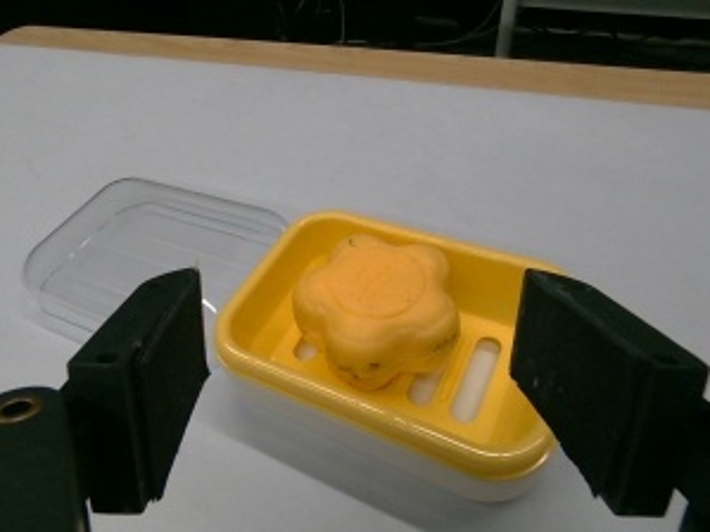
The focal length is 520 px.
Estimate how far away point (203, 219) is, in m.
0.309
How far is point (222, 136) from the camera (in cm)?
37.0
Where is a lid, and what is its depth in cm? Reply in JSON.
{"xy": [153, 229], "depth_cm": 30.9}
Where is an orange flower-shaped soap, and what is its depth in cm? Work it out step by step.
Position in the image: (376, 314)
Opposite edges: (299, 325), (450, 295)
Size in pixels = √((450 − 299)² + (325 − 295)²) = 154 px
Actual size ≈ 5.9 cm
Depth = focal length × actual size ÷ size in pixels = 520 × 5.9 ÷ 154 = 19.9 cm
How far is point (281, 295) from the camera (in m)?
0.234
